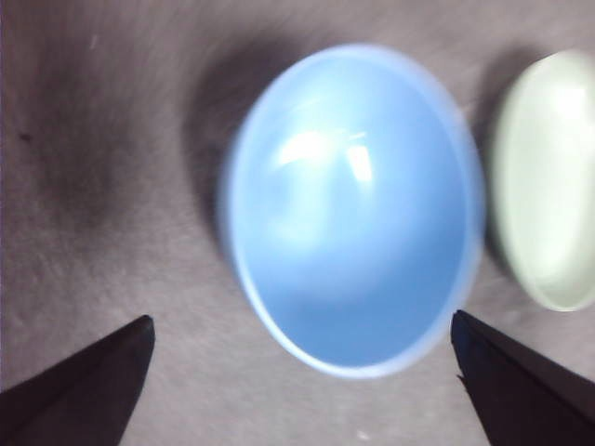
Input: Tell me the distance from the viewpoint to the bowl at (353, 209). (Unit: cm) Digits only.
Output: 23.4
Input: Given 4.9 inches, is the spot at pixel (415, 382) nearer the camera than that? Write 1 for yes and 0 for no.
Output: 0
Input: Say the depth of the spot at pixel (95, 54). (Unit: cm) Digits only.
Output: 16.7
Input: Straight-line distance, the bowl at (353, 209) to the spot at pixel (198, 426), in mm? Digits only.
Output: 132
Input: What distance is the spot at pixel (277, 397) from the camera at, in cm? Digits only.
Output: 21.5
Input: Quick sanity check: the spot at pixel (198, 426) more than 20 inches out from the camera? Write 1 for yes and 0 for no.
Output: 0
